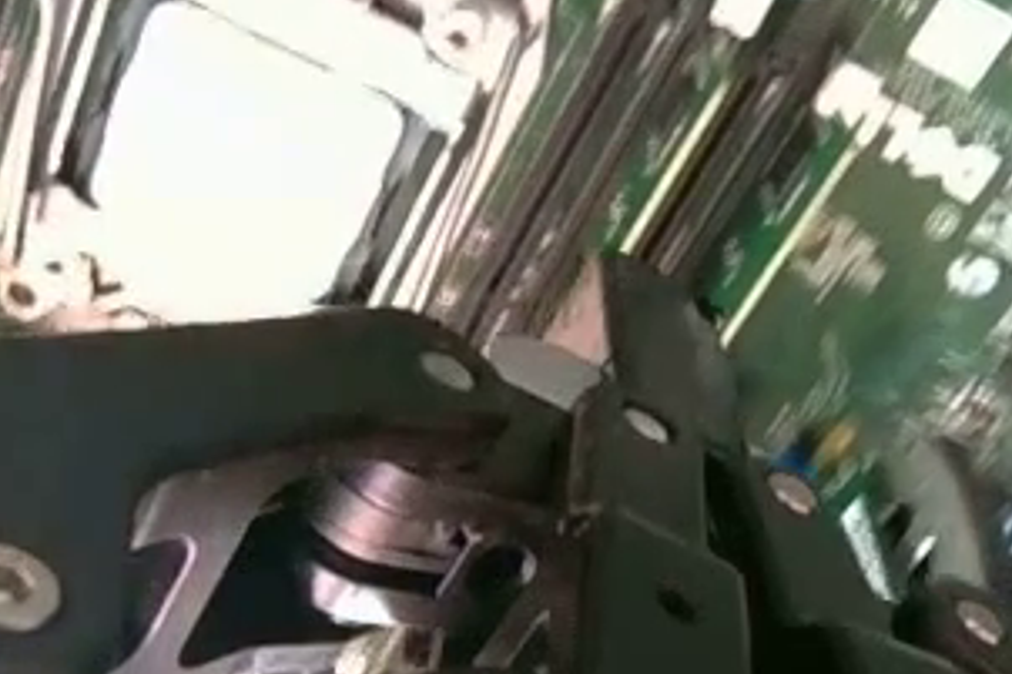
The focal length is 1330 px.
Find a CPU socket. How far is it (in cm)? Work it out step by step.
Location: (269, 108)
Edge pixels: (38, 7), (471, 220)
Size in the image = √((471 - 38)² + (220 - 7)²) = 483 px
Real size ≈ 7.7 cm
Depth = focal length · real size / size in the image = 1330 · 7.7 / 483 = 21.2 cm
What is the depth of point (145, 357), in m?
0.099
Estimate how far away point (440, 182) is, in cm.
22.3
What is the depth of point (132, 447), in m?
0.090
